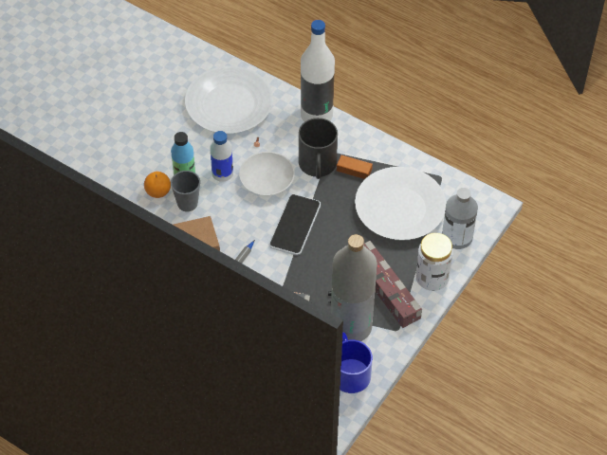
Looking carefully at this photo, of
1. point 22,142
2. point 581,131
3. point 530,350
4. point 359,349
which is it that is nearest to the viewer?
point 22,142

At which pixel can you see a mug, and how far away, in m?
[355,366], 3.069 m

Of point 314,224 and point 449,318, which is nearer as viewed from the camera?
point 314,224

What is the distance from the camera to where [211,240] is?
3223 mm

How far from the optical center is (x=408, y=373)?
4.147 meters

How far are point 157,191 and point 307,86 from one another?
1.351 feet

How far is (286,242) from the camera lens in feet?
10.643

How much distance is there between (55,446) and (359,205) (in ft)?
3.637

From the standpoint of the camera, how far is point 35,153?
268.4 cm

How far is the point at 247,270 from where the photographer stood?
2.537 metres

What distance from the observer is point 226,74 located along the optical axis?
11.544 ft

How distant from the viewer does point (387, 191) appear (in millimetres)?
3331

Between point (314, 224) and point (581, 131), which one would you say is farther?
point (581, 131)

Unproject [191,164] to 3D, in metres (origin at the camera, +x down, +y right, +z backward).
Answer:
(-0.139, -0.248, -3.279)

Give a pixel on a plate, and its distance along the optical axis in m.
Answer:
[400, 203], 3.311 m

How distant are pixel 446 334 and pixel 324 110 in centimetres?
105.9

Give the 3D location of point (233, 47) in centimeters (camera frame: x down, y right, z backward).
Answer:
(-58.7, -22.8, -485.2)

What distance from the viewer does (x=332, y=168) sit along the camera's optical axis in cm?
335.6

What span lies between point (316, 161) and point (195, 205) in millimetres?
284
